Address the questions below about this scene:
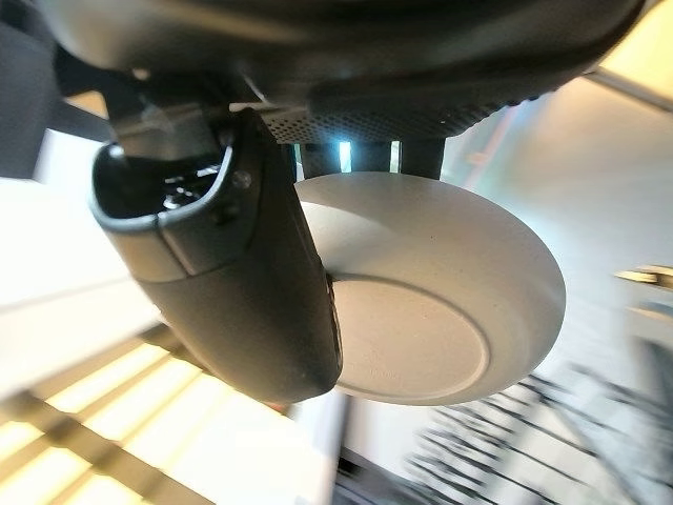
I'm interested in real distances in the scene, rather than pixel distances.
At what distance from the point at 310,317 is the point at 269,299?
0.042ft

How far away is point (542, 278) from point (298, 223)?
9.0cm

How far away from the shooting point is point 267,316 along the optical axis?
0.06 metres

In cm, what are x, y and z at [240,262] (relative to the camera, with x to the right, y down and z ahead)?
(-1.7, 0.0, 5.5)

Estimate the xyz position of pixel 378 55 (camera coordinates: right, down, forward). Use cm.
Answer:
(0.6, -3.0, 4.5)

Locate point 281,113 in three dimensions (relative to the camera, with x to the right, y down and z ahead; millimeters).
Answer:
(-11, -30, 64)

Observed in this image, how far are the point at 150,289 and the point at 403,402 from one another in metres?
0.14

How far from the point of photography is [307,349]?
0.250 feet

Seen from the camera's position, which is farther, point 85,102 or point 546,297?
point 546,297

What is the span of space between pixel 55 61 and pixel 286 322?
5.5 cm

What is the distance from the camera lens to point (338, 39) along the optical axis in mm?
43

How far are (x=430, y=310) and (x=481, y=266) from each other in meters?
0.02

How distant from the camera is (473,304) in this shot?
10.1 cm

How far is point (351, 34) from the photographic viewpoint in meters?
0.04

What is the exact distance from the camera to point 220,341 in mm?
68

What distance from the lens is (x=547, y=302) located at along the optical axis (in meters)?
0.11

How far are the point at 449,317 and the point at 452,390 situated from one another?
0.180ft

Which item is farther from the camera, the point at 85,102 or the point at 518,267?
the point at 518,267

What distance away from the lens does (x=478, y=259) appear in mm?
98

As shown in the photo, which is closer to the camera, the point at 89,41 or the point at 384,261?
the point at 89,41

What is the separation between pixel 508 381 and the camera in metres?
0.13
